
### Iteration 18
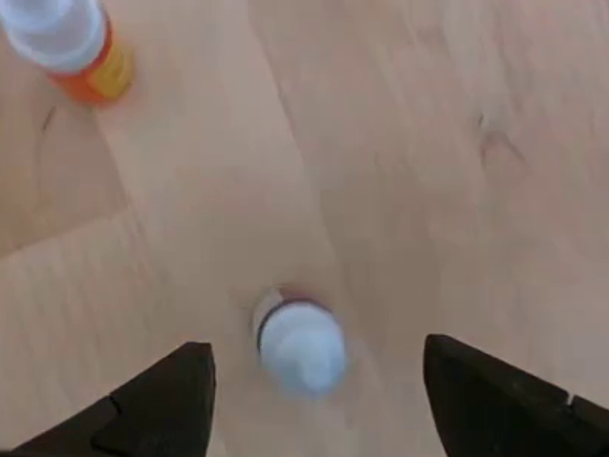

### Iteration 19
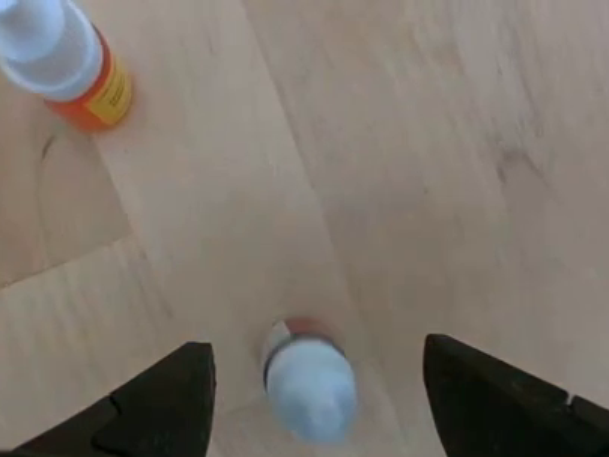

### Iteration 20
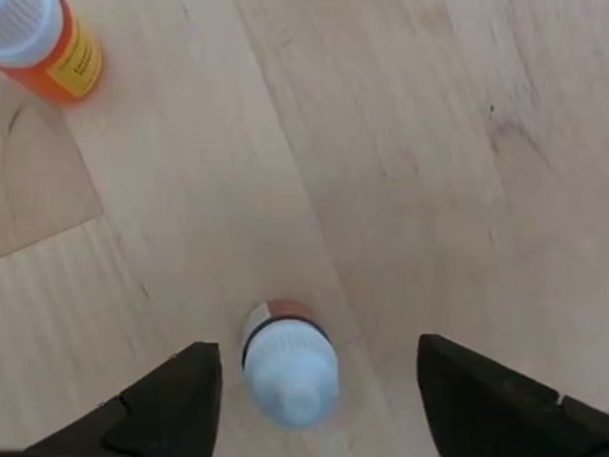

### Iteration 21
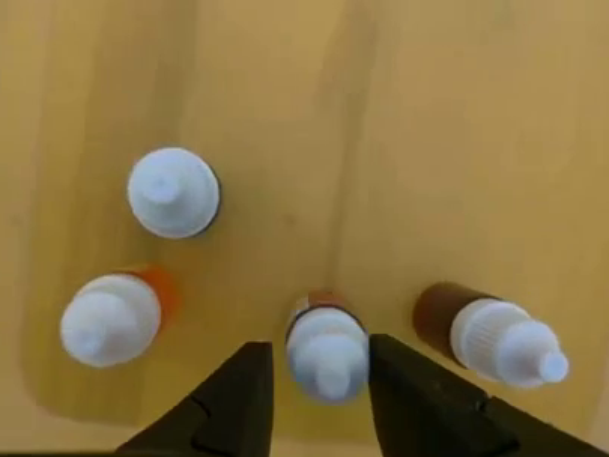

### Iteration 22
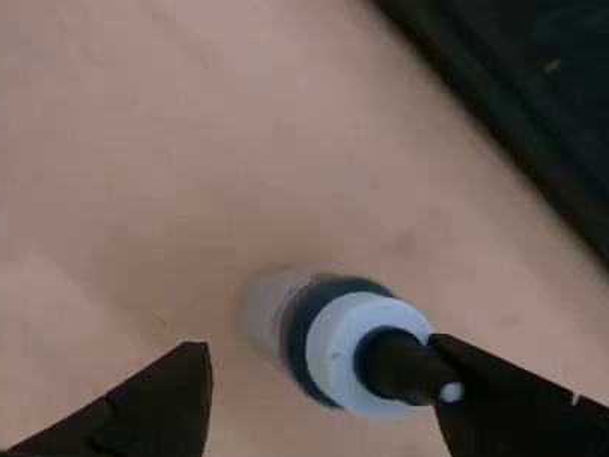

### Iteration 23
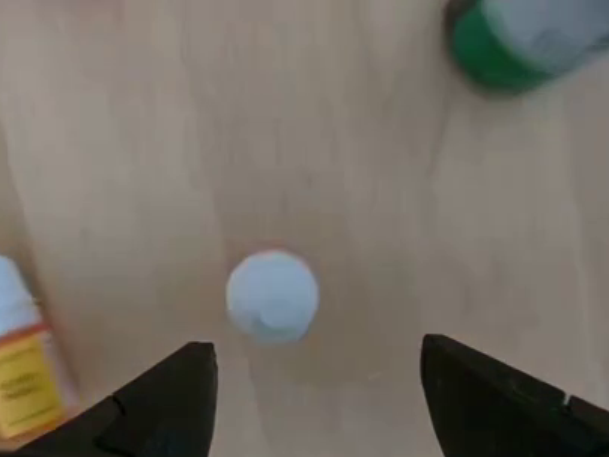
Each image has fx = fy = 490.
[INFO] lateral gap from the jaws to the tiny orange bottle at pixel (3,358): left 6.9 cm
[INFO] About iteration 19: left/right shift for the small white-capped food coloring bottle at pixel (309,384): left 0.4 cm
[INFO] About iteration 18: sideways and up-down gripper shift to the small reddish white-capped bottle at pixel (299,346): left 0.6 cm / up 0.8 cm
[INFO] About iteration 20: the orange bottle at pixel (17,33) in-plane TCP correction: left 5.2 cm / up 6.4 cm
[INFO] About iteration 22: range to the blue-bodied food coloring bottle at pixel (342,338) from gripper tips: 0.9 cm
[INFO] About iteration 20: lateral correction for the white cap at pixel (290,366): left 0.8 cm
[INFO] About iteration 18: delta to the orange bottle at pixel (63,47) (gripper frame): left 4.9 cm / up 6.3 cm / forward 0.1 cm
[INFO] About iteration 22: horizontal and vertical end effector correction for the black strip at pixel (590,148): right 10.7 cm / up 3.5 cm
